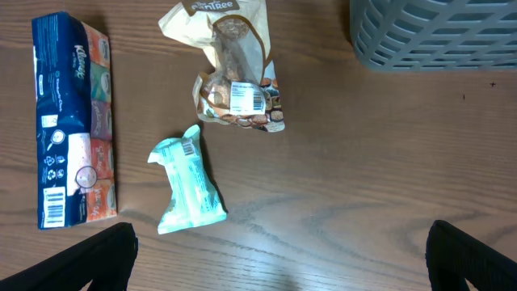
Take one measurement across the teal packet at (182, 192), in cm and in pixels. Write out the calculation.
Physical size: about 11.6 cm
Opposite edges: (166, 140), (193, 226)
Size in pixels = sqrt((193 - 166)^2 + (226 - 140)^2) = 90 px
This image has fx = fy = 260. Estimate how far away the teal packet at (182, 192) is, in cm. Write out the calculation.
Depth = focal length * physical size / size in pixels = 260 * 11.6 / 90 = 33.5 cm
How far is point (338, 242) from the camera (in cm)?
33.5
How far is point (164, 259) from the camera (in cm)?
35.9
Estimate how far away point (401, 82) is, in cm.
34.3
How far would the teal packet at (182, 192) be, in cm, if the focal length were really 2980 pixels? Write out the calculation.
Depth = focal length * physical size / size in pixels = 2980 * 11.6 / 90 = 384.1 cm
